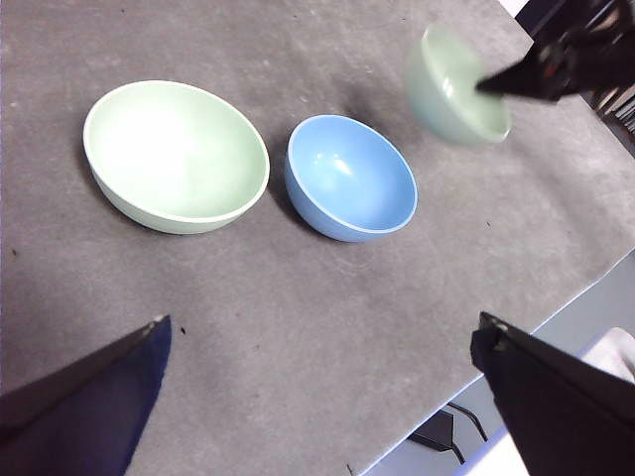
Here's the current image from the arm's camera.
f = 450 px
Horizontal centring requires the green bowl located at (448, 96) to move toward the left.
Moving the green bowl located at (448, 96) over to the blue bowl located at (351, 185) requires a horizontal shift in the frame to the left.
Considering only the image's vertical axis, the way the blue bowl located at (351, 185) lies from the green bowl located at (448, 96) is down.
